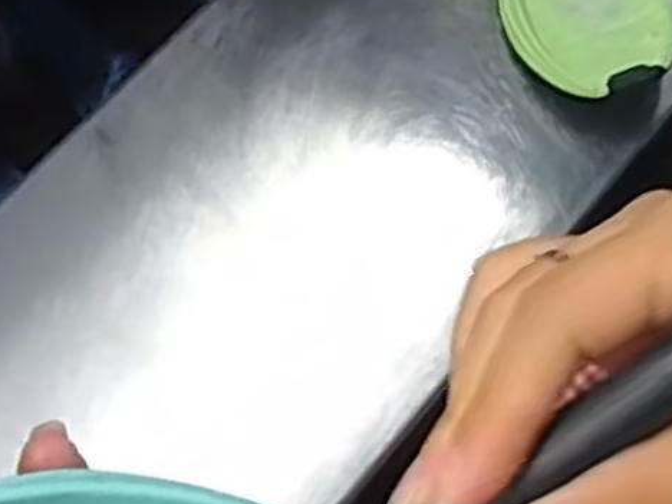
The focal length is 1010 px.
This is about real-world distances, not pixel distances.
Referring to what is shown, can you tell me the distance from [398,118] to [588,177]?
10.6cm

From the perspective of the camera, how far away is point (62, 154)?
1.802 feet

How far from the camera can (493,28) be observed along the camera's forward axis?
0.549 meters

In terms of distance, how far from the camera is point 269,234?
526 mm

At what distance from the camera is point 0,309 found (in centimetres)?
52.3

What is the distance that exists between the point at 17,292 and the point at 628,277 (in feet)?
1.321

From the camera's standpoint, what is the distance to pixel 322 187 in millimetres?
530

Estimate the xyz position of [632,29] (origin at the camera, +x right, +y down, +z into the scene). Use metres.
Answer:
(0.156, -0.117, 0.513)

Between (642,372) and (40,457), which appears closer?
(642,372)

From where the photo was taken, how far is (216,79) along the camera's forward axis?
556 mm

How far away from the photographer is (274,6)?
0.570m

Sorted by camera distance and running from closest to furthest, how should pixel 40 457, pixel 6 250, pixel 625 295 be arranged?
pixel 625 295, pixel 40 457, pixel 6 250

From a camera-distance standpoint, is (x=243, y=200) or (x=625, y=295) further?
(x=243, y=200)

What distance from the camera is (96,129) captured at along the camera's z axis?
0.553 meters

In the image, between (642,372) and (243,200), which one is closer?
(642,372)

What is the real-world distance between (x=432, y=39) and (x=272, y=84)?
0.092 metres

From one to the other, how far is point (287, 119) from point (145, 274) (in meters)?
0.110

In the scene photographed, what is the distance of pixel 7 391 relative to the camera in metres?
0.514

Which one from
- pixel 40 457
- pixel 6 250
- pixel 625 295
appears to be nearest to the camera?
pixel 625 295

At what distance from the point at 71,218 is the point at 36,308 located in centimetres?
4.8

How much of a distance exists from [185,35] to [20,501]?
395mm

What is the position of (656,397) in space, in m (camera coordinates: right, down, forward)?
(0.059, 0.026, 0.183)

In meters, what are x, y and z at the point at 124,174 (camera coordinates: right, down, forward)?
(-0.110, -0.042, 0.544)
